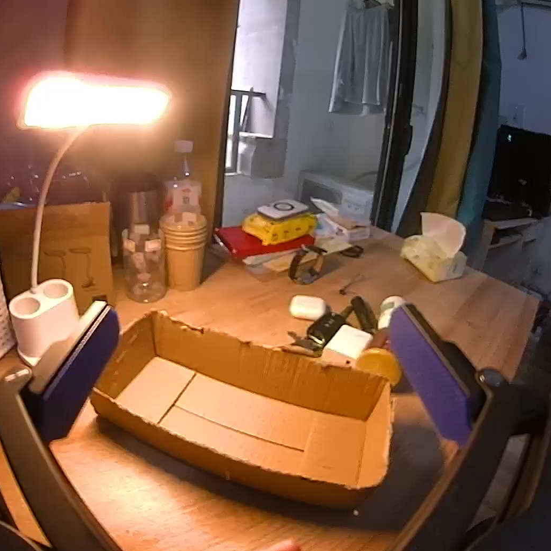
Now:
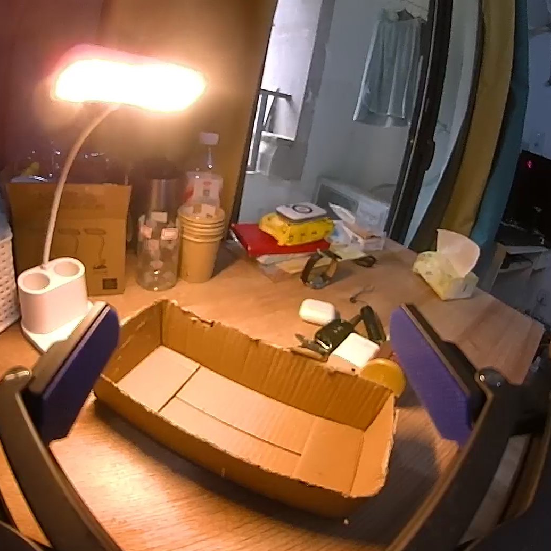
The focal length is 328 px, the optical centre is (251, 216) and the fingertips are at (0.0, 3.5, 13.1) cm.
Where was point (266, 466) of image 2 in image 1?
[268, 466]
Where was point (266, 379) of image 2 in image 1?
[261, 380]
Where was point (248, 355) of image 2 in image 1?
[241, 358]
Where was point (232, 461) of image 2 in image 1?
[234, 465]
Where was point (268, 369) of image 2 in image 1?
[262, 369]
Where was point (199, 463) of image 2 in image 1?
[204, 469]
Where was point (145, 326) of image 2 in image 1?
[138, 339]
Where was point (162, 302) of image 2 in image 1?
[152, 314]
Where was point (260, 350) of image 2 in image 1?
[252, 351]
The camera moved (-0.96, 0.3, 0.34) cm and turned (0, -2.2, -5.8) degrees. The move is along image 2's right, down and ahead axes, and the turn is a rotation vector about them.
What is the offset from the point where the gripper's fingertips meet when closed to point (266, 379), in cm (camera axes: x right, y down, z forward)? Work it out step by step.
Match in image 1: (261, 380)
Lens distortion: too large to triangulate
Estimated depth ≈ 30.8 cm
Right of the camera ≈ 1.5 cm
Down from the camera ≈ 16.9 cm
Offset = (right, down, depth) - fingertips = (1.5, 16.9, 30.8) - (0.0, 3.5, 13.1) = (1.5, 13.4, 17.7) cm
Between the fingers? no
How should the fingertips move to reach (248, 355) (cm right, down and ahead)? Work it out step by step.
Match in image 1: (241, 358)
Lens distortion: small
Corrected for the turn = (241, 358) rotated by (0, 2.2, 5.8) degrees = (239, 357)
Shift in x = 239 - 248 = -9 px, too small to triangulate
Estimated depth ≈ 31.1 cm
Right of the camera ≈ -0.3 cm
Down from the camera ≈ 14.2 cm
Offset = (right, down, depth) - fingertips = (-0.3, 14.2, 31.1) - (0.0, 3.5, 13.1) = (-0.3, 10.7, 18.0) cm
Between the fingers? no
